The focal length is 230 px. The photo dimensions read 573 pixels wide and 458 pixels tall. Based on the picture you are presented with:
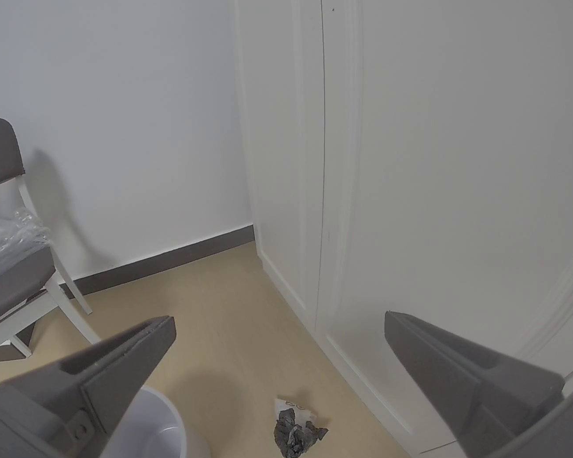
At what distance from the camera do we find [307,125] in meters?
0.349

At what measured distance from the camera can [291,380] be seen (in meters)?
0.581

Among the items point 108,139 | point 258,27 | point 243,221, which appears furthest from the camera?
point 243,221

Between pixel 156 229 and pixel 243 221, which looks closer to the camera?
pixel 156 229

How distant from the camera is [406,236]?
256mm

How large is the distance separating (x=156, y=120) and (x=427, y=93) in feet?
2.598

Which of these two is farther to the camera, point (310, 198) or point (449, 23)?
point (310, 198)

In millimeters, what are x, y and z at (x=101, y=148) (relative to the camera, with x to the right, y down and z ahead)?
(-630, -261, 599)

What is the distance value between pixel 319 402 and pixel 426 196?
1.919ft

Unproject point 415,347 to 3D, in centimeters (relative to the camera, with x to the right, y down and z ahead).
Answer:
(4.8, 4.5, 7.4)

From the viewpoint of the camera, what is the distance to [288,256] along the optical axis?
61.1cm

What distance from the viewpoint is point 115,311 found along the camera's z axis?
2.439 ft

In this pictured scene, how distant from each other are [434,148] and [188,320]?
2.772 feet

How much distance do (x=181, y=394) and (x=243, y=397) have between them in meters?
0.178

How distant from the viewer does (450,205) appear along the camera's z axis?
19.5 centimetres

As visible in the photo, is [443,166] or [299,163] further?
[299,163]

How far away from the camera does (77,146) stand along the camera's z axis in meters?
0.551

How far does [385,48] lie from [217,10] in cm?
74.6

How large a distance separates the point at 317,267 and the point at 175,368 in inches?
21.32

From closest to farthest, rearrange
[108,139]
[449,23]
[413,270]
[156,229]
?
[449,23] < [413,270] < [108,139] < [156,229]

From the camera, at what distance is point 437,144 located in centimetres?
18.4

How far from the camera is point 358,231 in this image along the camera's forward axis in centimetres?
33.3

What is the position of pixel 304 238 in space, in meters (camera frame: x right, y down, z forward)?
(0.040, 0.021, 0.496)
